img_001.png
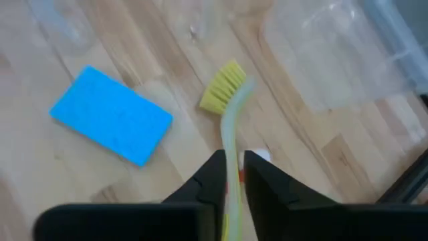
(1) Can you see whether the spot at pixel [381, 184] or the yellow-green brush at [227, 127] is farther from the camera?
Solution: The spot at pixel [381, 184]
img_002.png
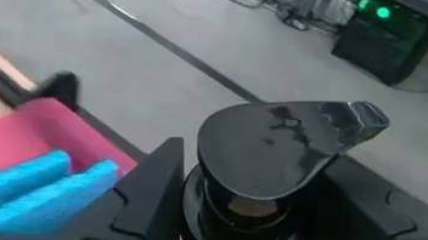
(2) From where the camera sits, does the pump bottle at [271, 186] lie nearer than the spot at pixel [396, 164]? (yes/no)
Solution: Yes
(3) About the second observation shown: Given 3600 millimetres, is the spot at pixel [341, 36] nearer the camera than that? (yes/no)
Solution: Yes
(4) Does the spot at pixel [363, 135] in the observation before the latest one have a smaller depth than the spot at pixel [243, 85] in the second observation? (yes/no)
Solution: Yes
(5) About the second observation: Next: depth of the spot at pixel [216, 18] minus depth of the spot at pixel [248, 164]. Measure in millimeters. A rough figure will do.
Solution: 2486 millimetres
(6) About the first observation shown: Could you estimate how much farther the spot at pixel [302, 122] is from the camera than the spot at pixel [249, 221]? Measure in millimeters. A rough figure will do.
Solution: 48 millimetres
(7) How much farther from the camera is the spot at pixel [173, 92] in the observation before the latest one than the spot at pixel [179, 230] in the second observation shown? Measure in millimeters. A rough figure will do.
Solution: 182 millimetres
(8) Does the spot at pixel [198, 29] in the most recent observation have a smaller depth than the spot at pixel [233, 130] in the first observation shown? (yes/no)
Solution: No
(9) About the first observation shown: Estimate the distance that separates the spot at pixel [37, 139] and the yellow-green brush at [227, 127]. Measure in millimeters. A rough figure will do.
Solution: 209 millimetres
